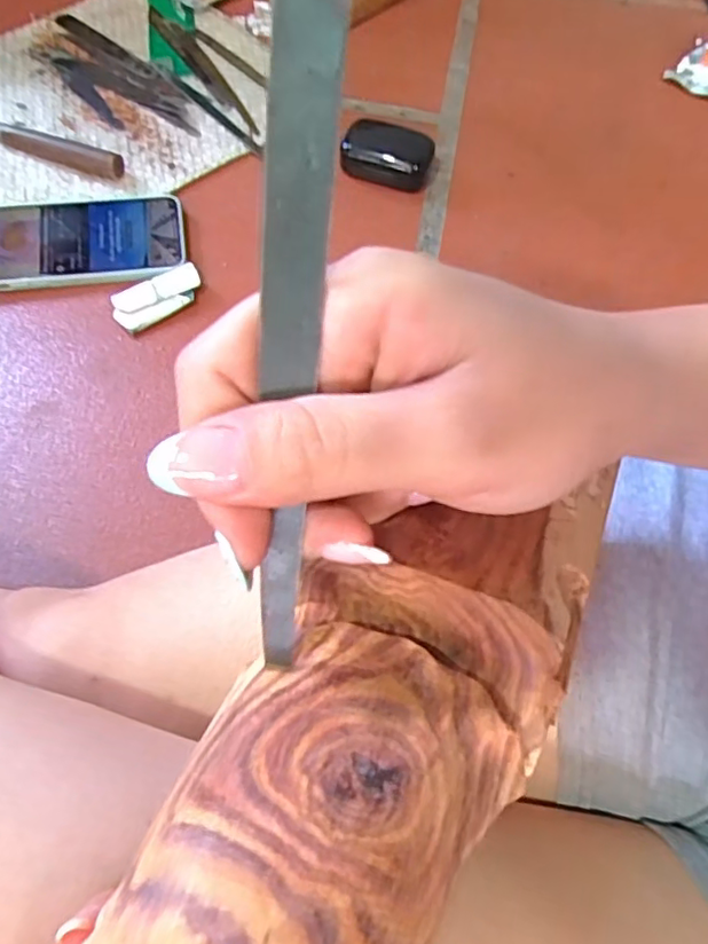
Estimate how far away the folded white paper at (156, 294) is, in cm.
48.7
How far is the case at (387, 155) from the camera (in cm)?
56.1
